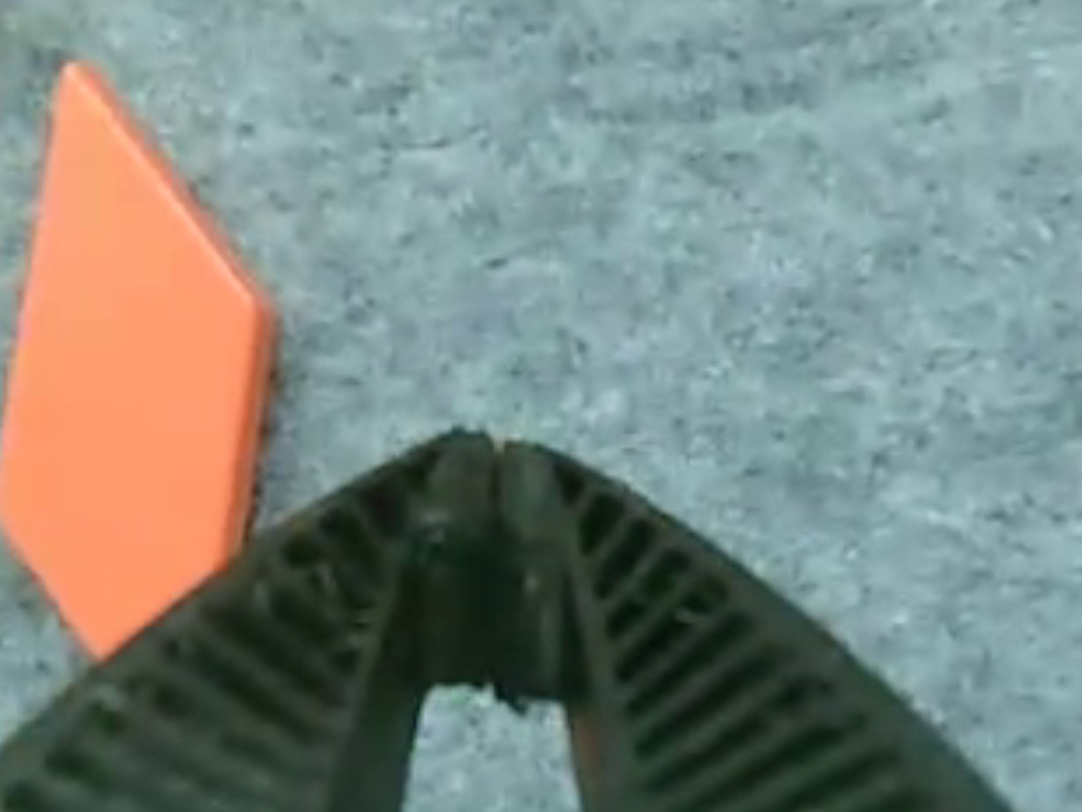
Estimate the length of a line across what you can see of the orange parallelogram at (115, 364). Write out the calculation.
Actual size ≈ 2.9 cm
Endpoints: (15, 348), (267, 390)
Size in pixels = sqrt((267 - 15)^2 + (390 - 348)^2) = 255 px
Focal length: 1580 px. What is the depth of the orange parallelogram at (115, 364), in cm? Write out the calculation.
Distance = focal length * actual size / size in pixels = 1580 * 2.9 / 255 = 18.0 cm
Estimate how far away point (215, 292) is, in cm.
17.2
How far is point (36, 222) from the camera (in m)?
0.176
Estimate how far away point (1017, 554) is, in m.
0.168
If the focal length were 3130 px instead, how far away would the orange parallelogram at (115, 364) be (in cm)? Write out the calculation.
Distance = focal length * actual size / size in pixels = 3130 * 2.9 / 255 = 35.6 cm
